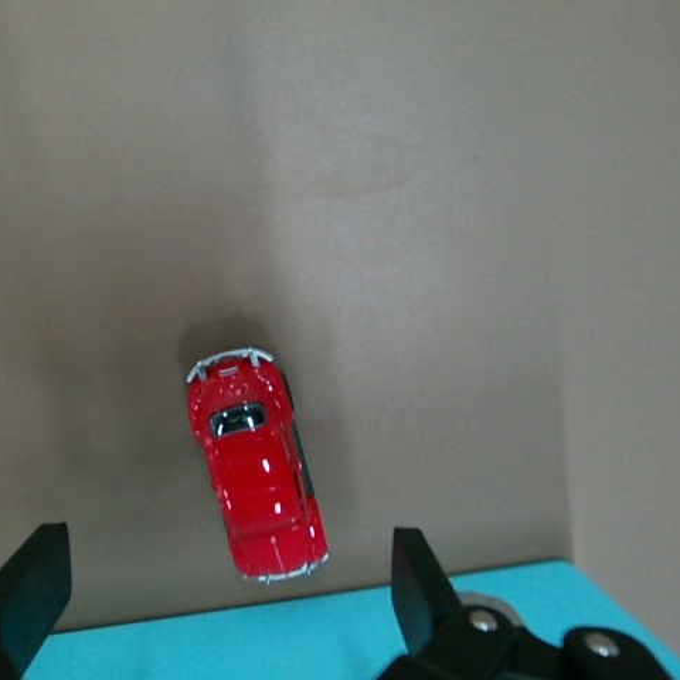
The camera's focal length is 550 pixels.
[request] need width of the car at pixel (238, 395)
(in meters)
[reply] 0.042 meters
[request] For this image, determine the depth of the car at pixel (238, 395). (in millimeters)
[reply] 237 millimeters
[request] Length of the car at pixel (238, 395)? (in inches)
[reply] 4.3 inches
